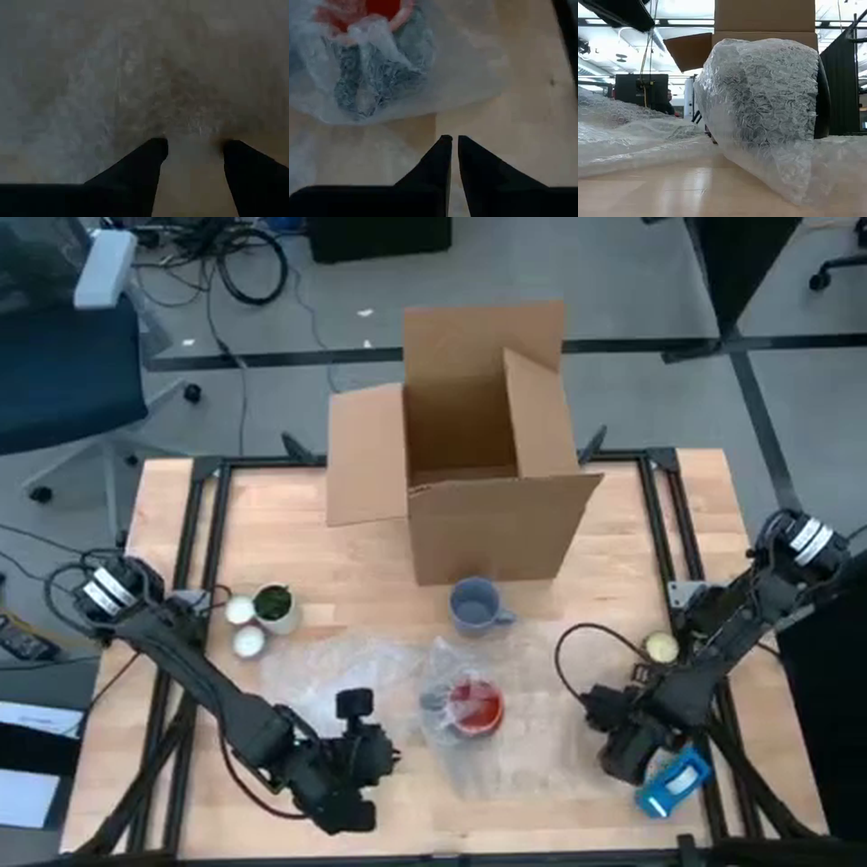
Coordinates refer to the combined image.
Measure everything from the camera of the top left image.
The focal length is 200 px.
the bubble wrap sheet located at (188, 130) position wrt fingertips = 2 mm left / 11 mm up / 6 mm back
